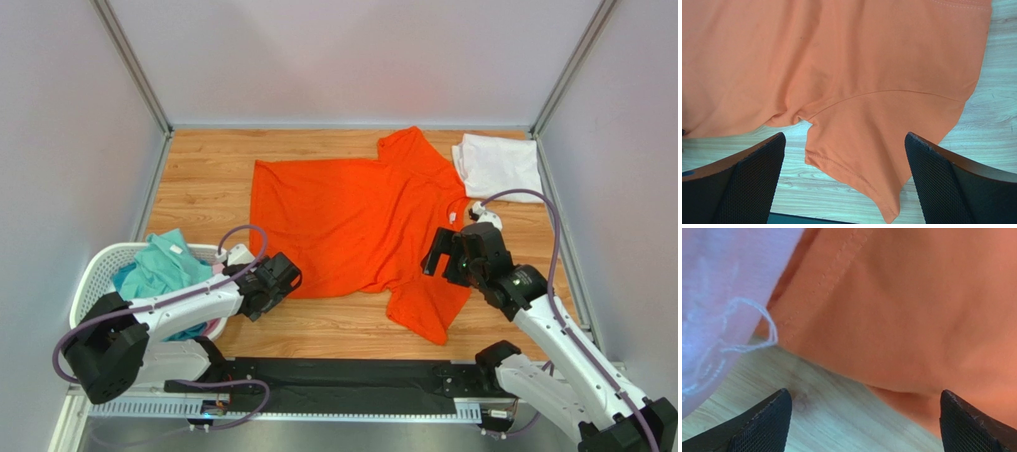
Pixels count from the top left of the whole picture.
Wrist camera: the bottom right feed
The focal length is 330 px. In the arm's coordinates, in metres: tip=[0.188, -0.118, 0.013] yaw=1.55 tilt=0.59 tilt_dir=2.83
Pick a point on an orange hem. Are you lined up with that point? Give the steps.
Orange hem: at (846, 253)
Spot straight below the gripper: (860, 390)
Error right in the image ~ -0.007 m
Error up in the image ~ 0.063 m
Image right, in the arm's axes = (cos(yaw), sin(yaw)) = (cos(1.55), sin(1.55)) = (0.021, 1.000)
Image up, in the arm's axes = (-sin(yaw), cos(yaw)) = (-1.000, 0.021)
Move = error right * image right + error up * image up = -0.007 * (0.021, 1.000) + 0.063 * (-1.000, 0.021) = (-0.063, -0.006) m
Target = tip + move = (0.188, -0.118) + (-0.063, -0.006) = (0.125, -0.124) m
Length of the move = sqrt((-0.063)**2 + (-0.006)**2) = 0.063 m
Lined up (within 0.02 m)? 0.063 >= 0.02, so no
